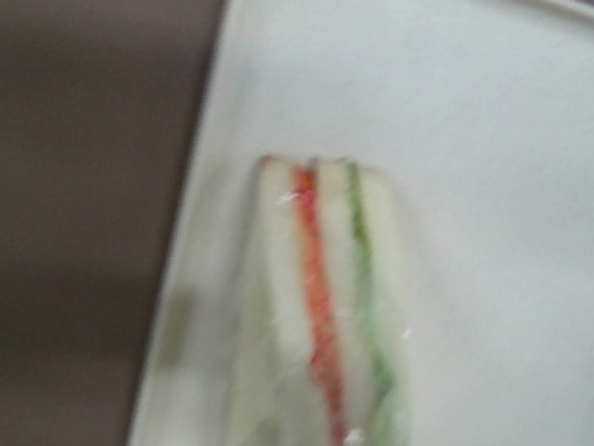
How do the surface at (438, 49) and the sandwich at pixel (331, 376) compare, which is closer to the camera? sandwich at pixel (331, 376)
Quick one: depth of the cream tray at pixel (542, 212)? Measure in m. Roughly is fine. 0.26
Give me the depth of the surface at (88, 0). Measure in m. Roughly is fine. 0.23
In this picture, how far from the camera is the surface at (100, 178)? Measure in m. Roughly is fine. 0.25
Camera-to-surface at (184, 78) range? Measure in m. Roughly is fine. 0.24
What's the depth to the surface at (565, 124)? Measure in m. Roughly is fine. 0.25
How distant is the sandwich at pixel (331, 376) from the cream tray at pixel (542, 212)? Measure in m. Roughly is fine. 0.12
